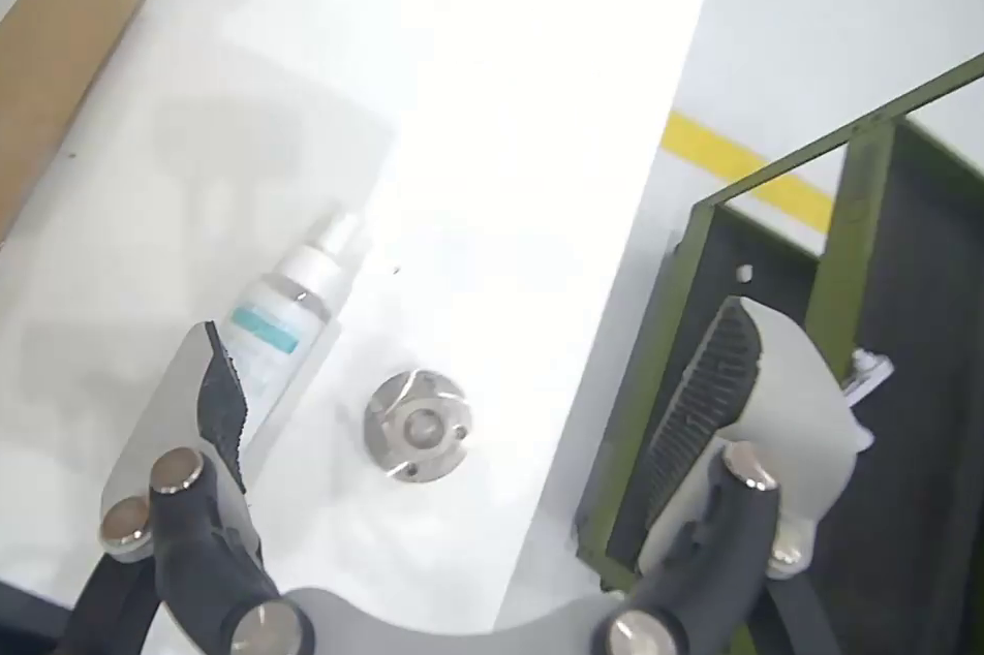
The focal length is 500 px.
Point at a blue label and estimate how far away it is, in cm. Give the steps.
Location: (242, 315)
Edge pixels: (233, 311), (294, 348)
Apparent size = √((294 - 233)² + (348 - 311)²) = 71 px
Physical size ≈ 3.1 cm
Distance = focal length · physical size / apparent size = 500 · 3.1 / 71 = 21.8 cm
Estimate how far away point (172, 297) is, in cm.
24.5
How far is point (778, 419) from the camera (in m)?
0.08
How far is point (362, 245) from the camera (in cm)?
26.7
